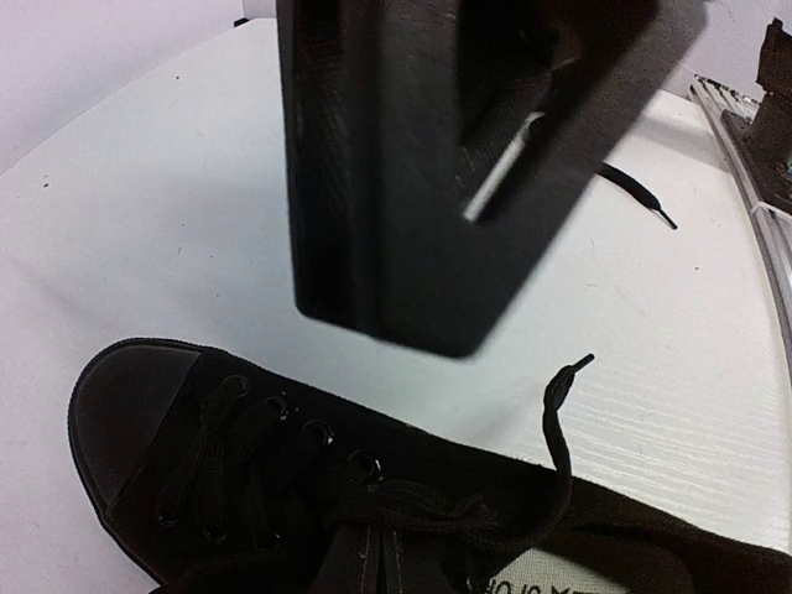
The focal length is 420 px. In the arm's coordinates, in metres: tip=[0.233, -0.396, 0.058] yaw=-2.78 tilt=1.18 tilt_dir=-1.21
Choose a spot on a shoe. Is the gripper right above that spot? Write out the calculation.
Shoe: at (235, 477)
Where the gripper would land: (385, 536)
Error right in the image ≈ -0.043 m
Error up in the image ≈ 0.008 m
Image right, in the arm's axes = (cos(yaw), sin(yaw)) = (cos(-2.78), sin(-2.78)) = (-0.935, -0.354)
Image up, in the arm's axes = (-sin(yaw), cos(yaw)) = (0.354, -0.935)
Move = error right × image right + error up × image up = -0.043 × (-0.935, -0.354) + 0.008 × (0.354, -0.935) = (0.043, 0.008) m
Goal = tip + move = (0.233, -0.396) + (0.043, 0.008) = (0.276, -0.388) m
Length of the move = √(0.043² + 0.008²) = 0.044 m
Lined up (within 0.02 m)? 0.044 ≥ 0.02, so no
